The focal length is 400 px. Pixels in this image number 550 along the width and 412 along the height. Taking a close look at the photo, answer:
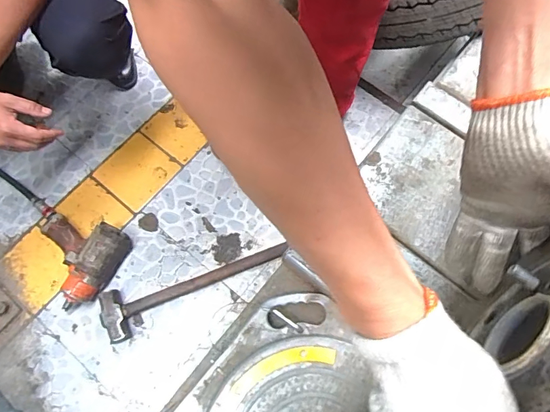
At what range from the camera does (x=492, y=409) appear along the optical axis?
0.653ft

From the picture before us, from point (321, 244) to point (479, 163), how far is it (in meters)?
0.181

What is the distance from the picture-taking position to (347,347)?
631 mm

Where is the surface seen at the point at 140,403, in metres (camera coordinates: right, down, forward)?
(-0.259, 0.379, 0.779)

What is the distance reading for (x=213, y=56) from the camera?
224 millimetres

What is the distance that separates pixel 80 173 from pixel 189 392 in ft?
1.868

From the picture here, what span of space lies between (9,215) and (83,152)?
0.206 meters

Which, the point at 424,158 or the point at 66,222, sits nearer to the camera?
the point at 424,158

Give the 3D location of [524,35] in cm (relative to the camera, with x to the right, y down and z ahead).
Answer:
(18.3, -12.5, 29.6)

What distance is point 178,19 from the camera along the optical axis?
21.8cm

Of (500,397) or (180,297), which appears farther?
(180,297)

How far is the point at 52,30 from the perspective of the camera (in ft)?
2.051

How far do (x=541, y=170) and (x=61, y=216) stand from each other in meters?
0.872

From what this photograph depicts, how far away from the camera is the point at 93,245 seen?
31.81 inches

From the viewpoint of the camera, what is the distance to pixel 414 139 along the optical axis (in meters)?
0.759

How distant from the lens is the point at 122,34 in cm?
67.3

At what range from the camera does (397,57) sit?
3.530ft

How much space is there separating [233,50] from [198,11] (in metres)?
0.028

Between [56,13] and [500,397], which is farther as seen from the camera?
[56,13]

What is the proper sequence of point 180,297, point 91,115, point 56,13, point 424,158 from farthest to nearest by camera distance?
point 91,115 → point 180,297 → point 424,158 → point 56,13

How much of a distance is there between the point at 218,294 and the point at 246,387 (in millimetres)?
274

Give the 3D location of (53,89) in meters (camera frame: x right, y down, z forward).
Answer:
(-0.540, -0.285, 0.974)

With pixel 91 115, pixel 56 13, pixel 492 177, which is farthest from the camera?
pixel 91 115
